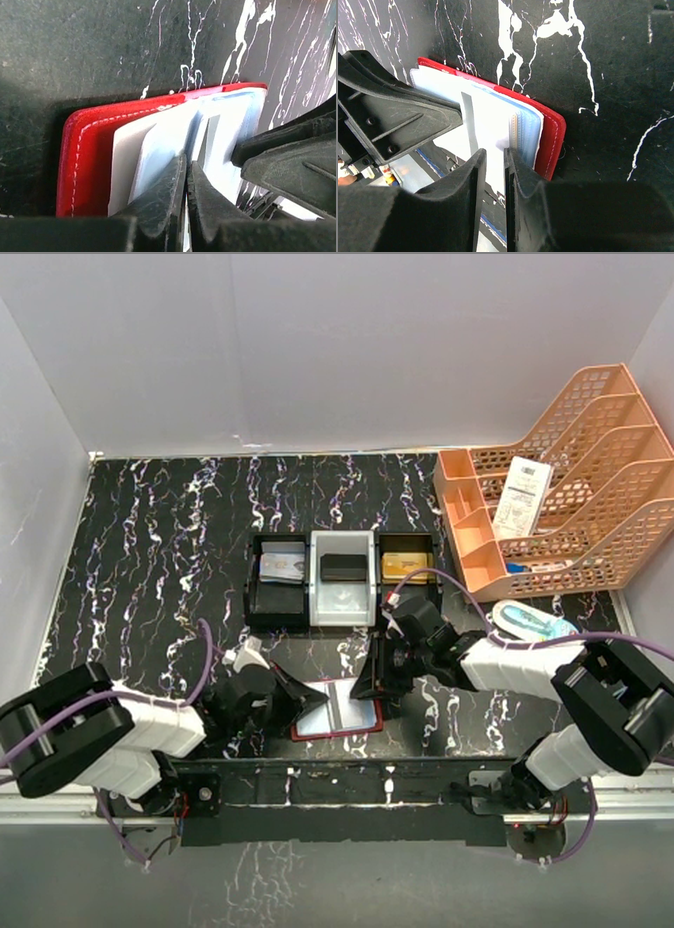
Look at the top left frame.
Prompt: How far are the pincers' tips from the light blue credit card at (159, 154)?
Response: About 0.022 m.

